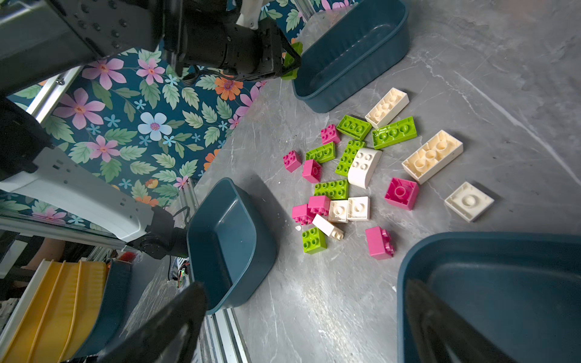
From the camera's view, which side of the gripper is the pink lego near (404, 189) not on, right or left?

Left

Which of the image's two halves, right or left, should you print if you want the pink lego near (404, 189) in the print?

Right

